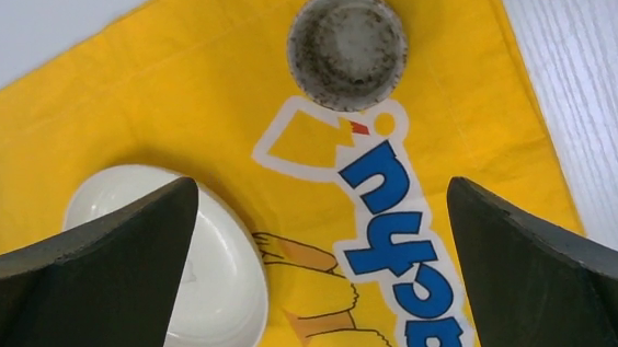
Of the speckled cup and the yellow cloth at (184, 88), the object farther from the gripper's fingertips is the yellow cloth.
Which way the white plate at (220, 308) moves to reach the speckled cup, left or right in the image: right.
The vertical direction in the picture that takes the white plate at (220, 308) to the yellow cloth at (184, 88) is up.
